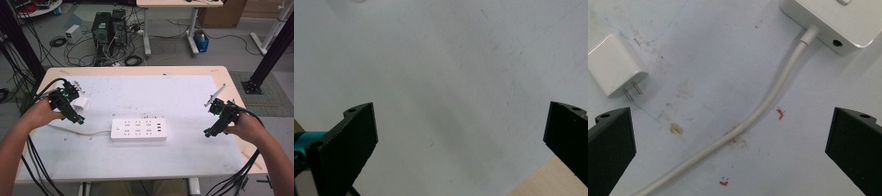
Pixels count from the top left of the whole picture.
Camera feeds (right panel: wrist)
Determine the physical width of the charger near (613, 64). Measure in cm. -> 4.8 cm
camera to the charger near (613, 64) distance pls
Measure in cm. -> 20.4 cm
